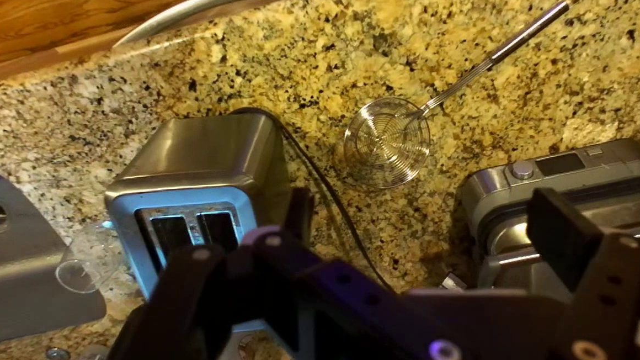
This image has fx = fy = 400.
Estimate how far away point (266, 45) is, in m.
0.577
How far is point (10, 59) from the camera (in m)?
1.520
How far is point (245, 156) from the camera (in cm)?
50.4
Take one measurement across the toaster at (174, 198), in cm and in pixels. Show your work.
Physical size ≈ 24.8 cm
Endpoints: (117, 231), (282, 139)
Size in the image = sqrt((282 - 117)^2 + (231 - 139)^2) = 189 px
